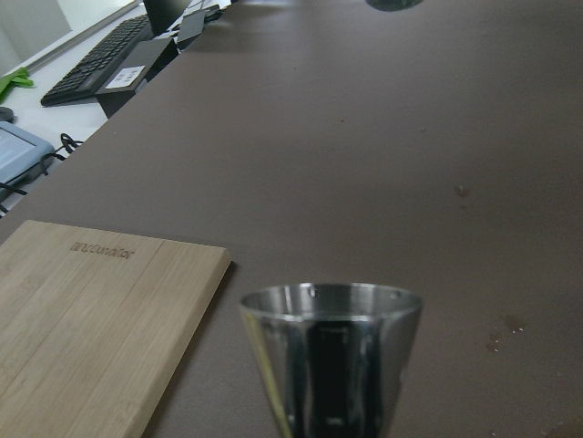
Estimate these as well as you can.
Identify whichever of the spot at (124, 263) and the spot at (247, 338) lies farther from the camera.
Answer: The spot at (124, 263).
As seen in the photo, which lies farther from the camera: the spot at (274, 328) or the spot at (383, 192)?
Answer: The spot at (383, 192).
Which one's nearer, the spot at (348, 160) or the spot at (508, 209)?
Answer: The spot at (508, 209).
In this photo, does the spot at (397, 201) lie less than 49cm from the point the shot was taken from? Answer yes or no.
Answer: Yes.
